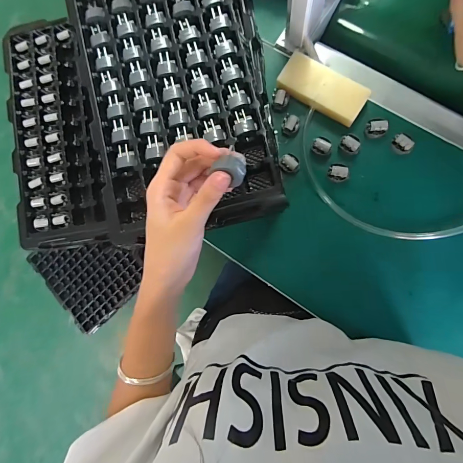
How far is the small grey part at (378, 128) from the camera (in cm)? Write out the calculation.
Opposite edges: (364, 128), (388, 128)
Physical span ≈ 3.2 cm
Span in pixels = 388 − 364 = 24 px
Focal length ≈ 310 px
Distance = focal length × physical span ÷ span in pixels = 310 × 3.2 ÷ 24 = 41.3 cm
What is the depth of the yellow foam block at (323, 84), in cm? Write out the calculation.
Opposite edges: (283, 68), (362, 110)
Physical span ≈ 12.4 cm
Span in pixels = √((362 − 283)² + (110 − 68)²) = 89 px
Distance = focal length × physical span ÷ span in pixels = 310 × 12.4 ÷ 89 = 43.2 cm
